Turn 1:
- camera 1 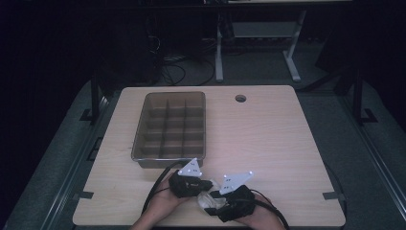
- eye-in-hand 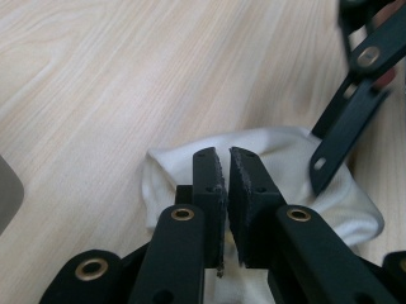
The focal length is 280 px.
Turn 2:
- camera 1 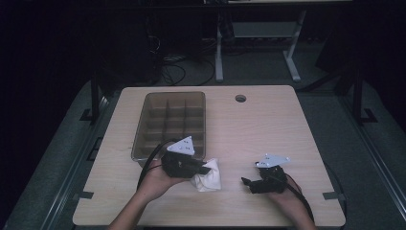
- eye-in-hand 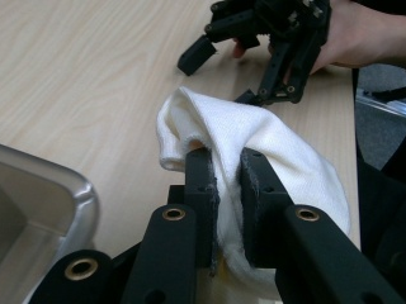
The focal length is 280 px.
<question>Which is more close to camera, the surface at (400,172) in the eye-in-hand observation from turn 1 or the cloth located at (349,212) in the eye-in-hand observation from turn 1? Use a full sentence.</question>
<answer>Between the surface at (400,172) in the eye-in-hand observation from turn 1 and the cloth located at (349,212) in the eye-in-hand observation from turn 1, the one that comes first in depth is the cloth located at (349,212) in the eye-in-hand observation from turn 1.</answer>
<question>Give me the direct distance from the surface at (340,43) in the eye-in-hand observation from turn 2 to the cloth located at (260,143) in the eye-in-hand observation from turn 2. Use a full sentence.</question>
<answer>The direct distance between the surface at (340,43) in the eye-in-hand observation from turn 2 and the cloth located at (260,143) in the eye-in-hand observation from turn 2 works out to 212 mm.</answer>
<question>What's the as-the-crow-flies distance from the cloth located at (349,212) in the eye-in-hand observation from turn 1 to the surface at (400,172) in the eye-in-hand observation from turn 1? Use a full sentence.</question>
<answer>From the cloth located at (349,212) in the eye-in-hand observation from turn 1 to the surface at (400,172) in the eye-in-hand observation from turn 1 it is 80 mm.</answer>
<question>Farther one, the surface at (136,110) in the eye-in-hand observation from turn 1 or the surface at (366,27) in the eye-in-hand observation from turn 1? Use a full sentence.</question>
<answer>Checking the surface at (136,110) in the eye-in-hand observation from turn 1 against the surface at (366,27) in the eye-in-hand observation from turn 1, the farther from the camera turns out to be the surface at (136,110) in the eye-in-hand observation from turn 1.</answer>
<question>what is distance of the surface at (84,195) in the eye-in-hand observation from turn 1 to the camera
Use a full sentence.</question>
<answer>The z-distance from the camera to the surface at (84,195) in the eye-in-hand observation from turn 1 is 132 mm.</answer>
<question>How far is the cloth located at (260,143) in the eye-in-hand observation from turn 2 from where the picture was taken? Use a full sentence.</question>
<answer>Relative to the camera, the cloth located at (260,143) in the eye-in-hand observation from turn 2 sits at a depth of 98 mm.</answer>
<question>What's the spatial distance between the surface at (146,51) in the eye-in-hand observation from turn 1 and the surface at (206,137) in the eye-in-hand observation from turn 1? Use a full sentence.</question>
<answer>distance from the surface at (146,51) in the eye-in-hand observation from turn 1 to the surface at (206,137) in the eye-in-hand observation from turn 1 is roughly 84 mm</answer>
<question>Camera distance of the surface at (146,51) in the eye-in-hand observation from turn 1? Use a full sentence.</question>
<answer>The surface at (146,51) in the eye-in-hand observation from turn 1 has a depth from the camera of 188 mm.</answer>
